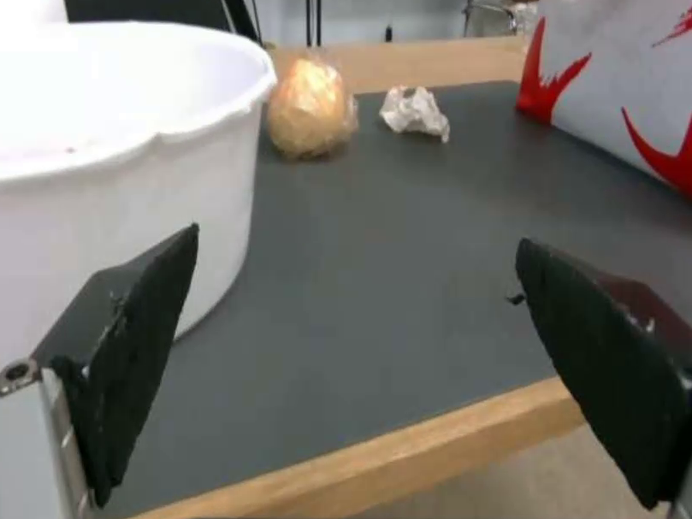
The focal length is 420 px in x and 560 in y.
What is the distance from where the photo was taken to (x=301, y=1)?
285.5 cm

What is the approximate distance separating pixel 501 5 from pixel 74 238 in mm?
2392

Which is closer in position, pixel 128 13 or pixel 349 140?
pixel 349 140

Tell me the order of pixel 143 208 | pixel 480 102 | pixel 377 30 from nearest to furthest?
pixel 143 208 < pixel 480 102 < pixel 377 30

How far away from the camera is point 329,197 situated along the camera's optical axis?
33.5 cm

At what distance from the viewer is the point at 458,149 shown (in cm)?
41.9

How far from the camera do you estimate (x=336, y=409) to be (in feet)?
0.631

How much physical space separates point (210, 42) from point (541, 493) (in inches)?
43.57

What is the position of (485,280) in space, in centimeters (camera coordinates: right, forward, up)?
(8.7, 26.8, -1.0)

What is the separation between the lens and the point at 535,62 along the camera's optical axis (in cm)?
46.6

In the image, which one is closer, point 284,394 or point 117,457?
point 117,457

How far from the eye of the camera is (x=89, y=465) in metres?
0.076

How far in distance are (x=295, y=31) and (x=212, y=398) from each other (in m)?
3.018

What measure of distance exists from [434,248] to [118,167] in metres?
0.203

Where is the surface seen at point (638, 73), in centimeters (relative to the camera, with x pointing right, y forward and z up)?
(23.9, 35.0, 11.5)

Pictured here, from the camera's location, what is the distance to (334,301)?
9.67 inches

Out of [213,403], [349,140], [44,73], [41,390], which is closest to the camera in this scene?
[41,390]

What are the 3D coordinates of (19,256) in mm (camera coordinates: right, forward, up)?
(-120, 145, 1)

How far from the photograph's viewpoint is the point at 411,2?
10.767 feet

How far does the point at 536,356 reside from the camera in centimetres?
22.4

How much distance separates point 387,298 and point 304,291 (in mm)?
49

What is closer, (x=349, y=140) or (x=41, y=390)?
(x=41, y=390)

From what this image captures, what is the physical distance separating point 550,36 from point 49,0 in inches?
27.93
